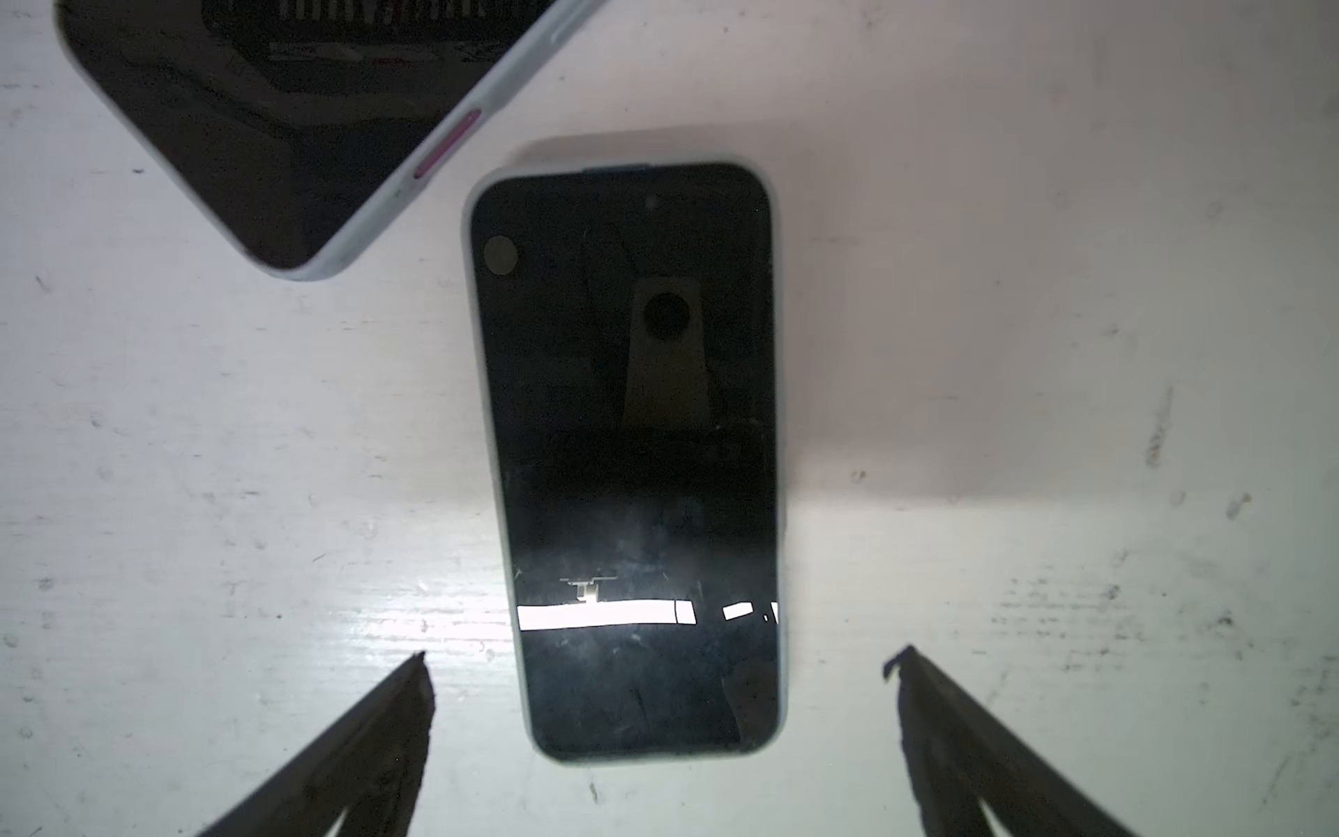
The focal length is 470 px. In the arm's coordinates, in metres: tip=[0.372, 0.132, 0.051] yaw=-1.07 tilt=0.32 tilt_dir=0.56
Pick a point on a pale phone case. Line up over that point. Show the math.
Pale phone case: pixel (483, 363)
Where the gripper would land: (670, 597)
Gap right in the image ≈ -0.047 m
Gap up in the image ≈ 0.058 m
Image right, in the arm's axes = (cos(yaw), sin(yaw)) = (cos(-1.07), sin(-1.07)) = (0.480, -0.877)
Image up, in the arm's axes = (-sin(yaw), cos(yaw)) = (0.877, 0.480)
Move = gap right × image right + gap up × image up = -0.047 × (0.480, -0.877) + 0.058 × (0.877, 0.480) = (0.028, 0.069) m
Target = tip + move = (0.372, 0.132) + (0.028, 0.069) = (0.400, 0.201) m
Length of the move = √(0.028² + 0.069²) = 0.074 m
Lined up before the move (within 0.02 m)? 0.074 ≥ 0.02, so no
